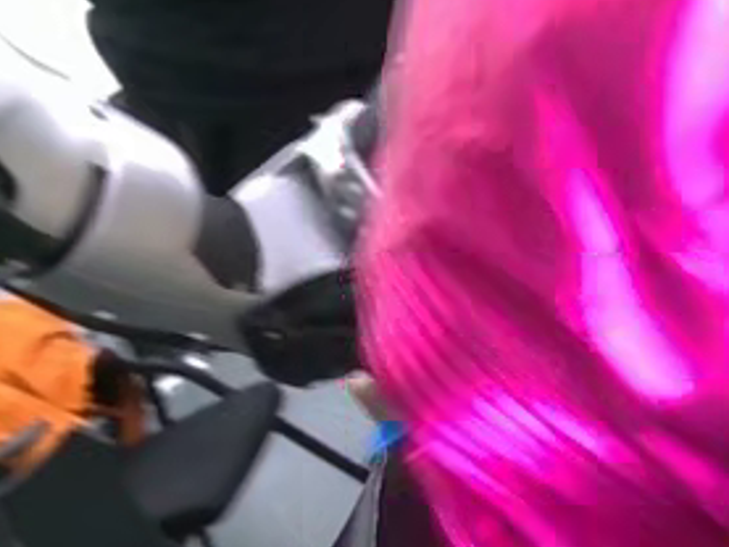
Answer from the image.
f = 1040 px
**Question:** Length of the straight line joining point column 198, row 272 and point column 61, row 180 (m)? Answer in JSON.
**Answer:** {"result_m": 0.060}

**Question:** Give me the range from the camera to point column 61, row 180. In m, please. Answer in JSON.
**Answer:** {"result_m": 0.315}

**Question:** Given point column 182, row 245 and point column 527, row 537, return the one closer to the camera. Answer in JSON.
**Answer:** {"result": "point column 527, row 537"}

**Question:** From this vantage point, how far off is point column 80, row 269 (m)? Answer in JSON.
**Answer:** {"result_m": 0.331}

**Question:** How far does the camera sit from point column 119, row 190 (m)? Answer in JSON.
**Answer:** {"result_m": 0.333}

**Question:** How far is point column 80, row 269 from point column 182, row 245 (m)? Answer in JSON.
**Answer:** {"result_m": 0.036}

